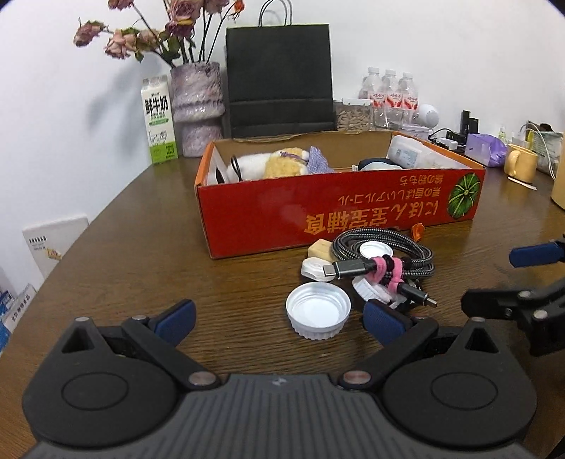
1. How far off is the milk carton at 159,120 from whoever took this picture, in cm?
Somewhere near 56.4 centimeters.
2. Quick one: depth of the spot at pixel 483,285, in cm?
Roughly 17.9 centimeters.
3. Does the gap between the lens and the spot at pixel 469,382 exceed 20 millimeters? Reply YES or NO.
YES
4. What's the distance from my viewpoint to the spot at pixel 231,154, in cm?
That's 39.9 centimeters.
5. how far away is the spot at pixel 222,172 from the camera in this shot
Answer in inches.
Close to 13.9 inches.
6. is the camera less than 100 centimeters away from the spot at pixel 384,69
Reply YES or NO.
YES
